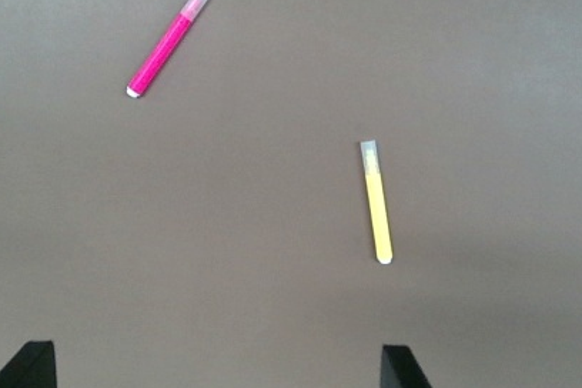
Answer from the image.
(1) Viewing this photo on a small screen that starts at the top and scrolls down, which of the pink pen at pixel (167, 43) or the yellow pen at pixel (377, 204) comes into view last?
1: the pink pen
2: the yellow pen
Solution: 2
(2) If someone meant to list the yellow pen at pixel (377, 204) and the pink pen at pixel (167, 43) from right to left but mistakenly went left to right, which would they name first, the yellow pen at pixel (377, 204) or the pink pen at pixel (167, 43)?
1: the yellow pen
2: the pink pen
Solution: 2
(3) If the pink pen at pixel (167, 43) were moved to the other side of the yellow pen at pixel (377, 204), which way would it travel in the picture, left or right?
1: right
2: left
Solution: 1
